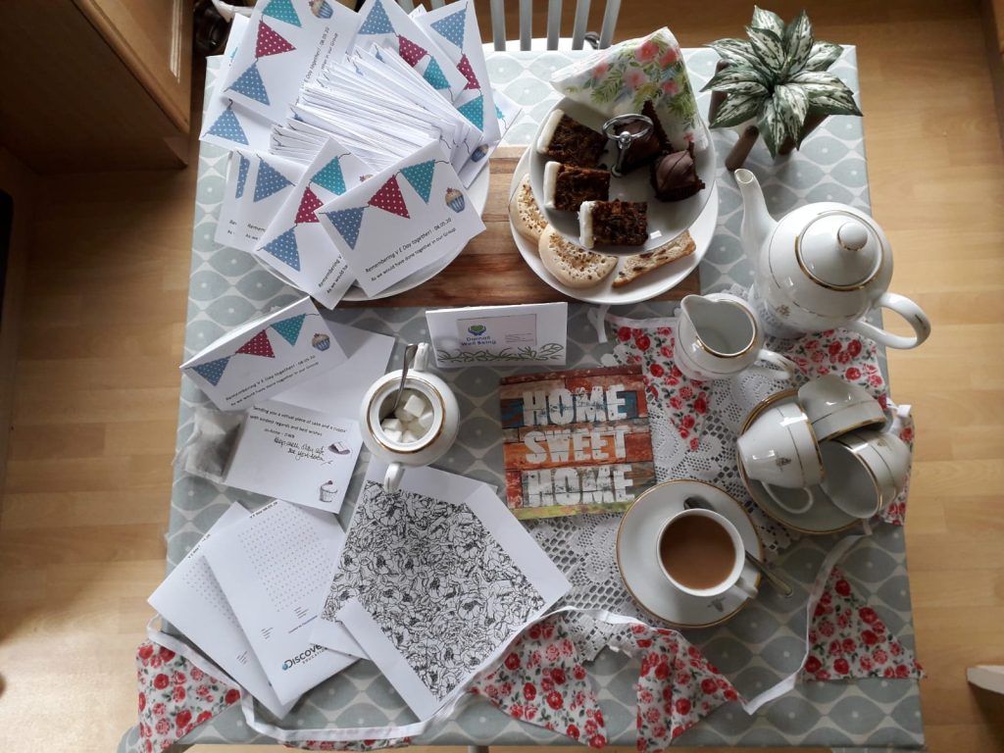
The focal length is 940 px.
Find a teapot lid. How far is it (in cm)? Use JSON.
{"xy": [839, 250], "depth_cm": 84.2}
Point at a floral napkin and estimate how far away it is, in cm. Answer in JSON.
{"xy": [637, 84], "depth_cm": 87.5}
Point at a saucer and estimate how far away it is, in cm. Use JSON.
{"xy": [650, 570], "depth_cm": 94.9}
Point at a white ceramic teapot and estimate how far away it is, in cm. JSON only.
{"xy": [822, 269], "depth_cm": 85.6}
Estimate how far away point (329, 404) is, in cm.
101.5
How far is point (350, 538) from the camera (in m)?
0.98
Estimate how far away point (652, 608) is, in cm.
93.6
